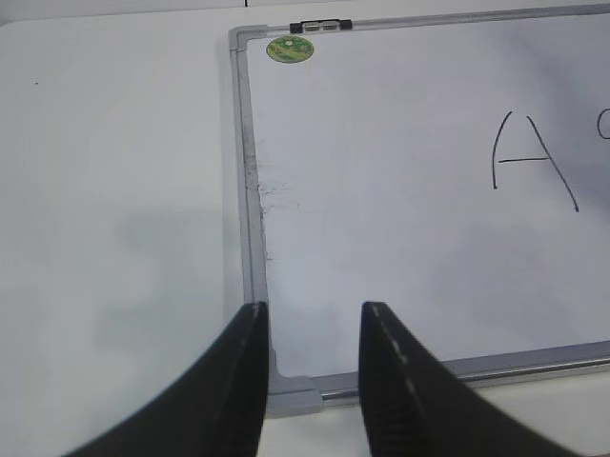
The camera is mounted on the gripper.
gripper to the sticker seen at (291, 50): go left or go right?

Left.

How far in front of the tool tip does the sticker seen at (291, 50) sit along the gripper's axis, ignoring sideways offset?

About 43.9 centimetres.

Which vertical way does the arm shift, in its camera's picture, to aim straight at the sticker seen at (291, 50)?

Up.

